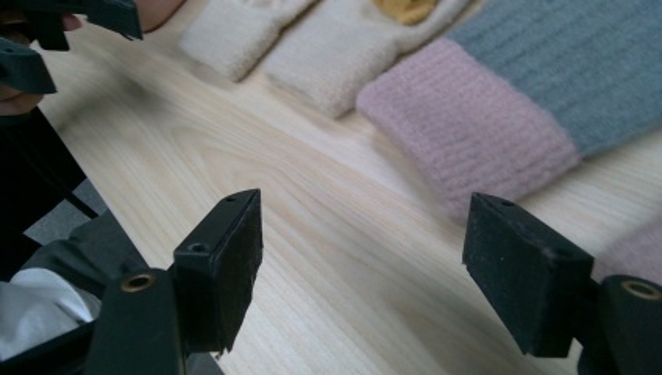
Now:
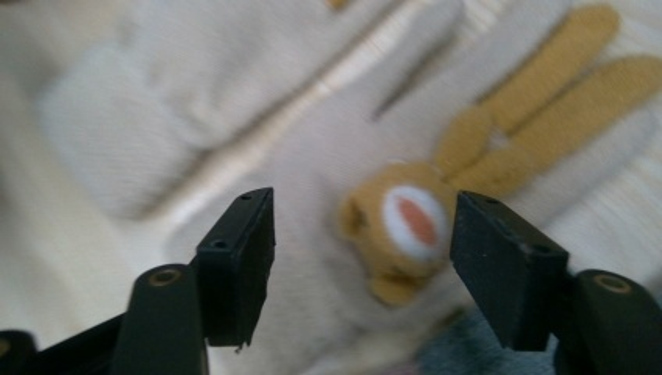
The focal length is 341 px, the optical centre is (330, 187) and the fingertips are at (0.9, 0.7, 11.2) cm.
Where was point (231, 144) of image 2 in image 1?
[297, 17]
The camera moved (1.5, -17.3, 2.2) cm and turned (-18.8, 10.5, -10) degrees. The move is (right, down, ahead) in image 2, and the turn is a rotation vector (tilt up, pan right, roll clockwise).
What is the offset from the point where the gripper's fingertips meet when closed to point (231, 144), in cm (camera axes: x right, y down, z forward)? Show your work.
In image 1: (297, 17)
Lens distortion: small
With the camera's turn undone = (297, 17) rotated by (18.8, -10.5, 10) degrees = (265, -178)
Disparity in y = -178 - 144 = -322 px
Pixels from centre = -178 - 187 = -365 px
Depth = (focal length * move down - pixels from centre * move ahead) / disparity = (341 * (-17.3) - (-365) * 2.2) / (-322) = (-5899.3 - (-803)) / (-322) = -5096.3 / (-322) = 15.8 cm
Right of the camera = (x - centre x) * depth / focal length = (231 - 330) * 15.8 / 341 = -4.6 cm
Down from the camera = (y - centre y) * depth / focal length = (144 - 187) * 15.8 / 341 = -2.0 cm
Offset = (right, down, depth) - fingertips = (-4.6, -2.0, 15.8) - (0.9, 0.7, 11.2) = (-5.5, -2.7, 4.6) cm
Between the fingers? no
